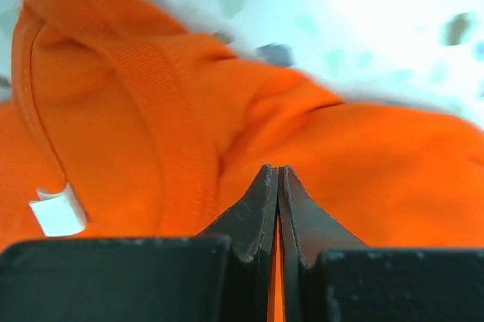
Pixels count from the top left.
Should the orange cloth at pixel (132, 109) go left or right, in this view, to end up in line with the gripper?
right
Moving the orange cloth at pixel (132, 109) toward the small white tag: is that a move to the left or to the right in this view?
left
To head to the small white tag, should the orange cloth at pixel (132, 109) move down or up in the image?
down
